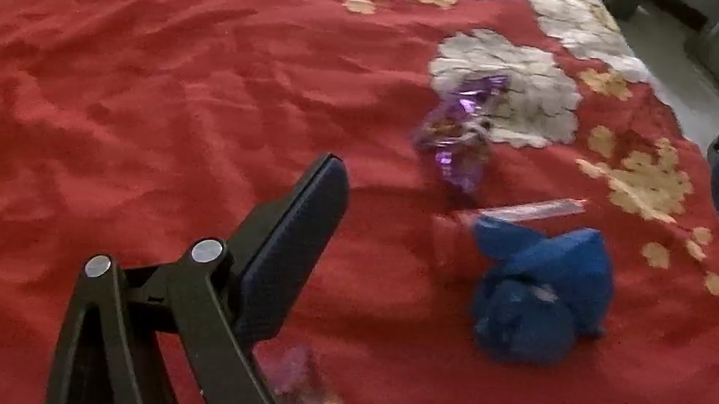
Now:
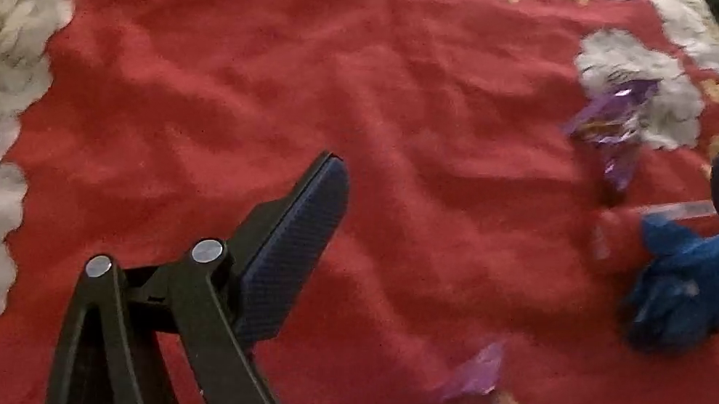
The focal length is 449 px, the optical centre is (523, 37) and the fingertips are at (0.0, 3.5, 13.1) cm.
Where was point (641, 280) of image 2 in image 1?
[483, 287]
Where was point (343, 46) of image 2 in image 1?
[192, 75]
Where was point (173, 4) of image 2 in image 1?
[56, 52]
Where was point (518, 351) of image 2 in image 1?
[347, 360]
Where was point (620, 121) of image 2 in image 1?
[462, 122]
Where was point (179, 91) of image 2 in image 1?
[59, 128]
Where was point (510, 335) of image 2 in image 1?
[342, 343]
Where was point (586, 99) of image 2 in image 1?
[436, 103]
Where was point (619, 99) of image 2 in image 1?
[465, 100]
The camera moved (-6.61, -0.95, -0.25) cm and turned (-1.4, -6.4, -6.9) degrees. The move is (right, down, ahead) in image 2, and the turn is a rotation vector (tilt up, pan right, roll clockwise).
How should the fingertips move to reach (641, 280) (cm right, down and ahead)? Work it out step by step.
Match in image 1: (483, 287)
Lens distortion: too large to triangulate
Depth by eye ≈ 18.3 cm
Right of the camera ≈ 5.5 cm
Down from the camera ≈ 11.4 cm
From the fingertips = (right, down, depth) − fingertips = (5.5, 11.4, 18.3) − (0.0, 3.5, 13.1) = (5.5, 7.9, 5.2) cm
Is that point where the fingertips would close? no
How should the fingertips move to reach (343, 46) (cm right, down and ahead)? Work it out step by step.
Match in image 1: (192, 75)
Lens distortion: too large to triangulate
Depth by eye ≈ 21.7 cm
Right of the camera ≈ -9.3 cm
Down from the camera ≈ 0.5 cm
From the fingertips = (right, down, depth) − fingertips = (-9.3, 0.5, 21.7) − (0.0, 3.5, 13.1) = (-9.3, -3.0, 8.6) cm
Is that point where the fingertips would close? no
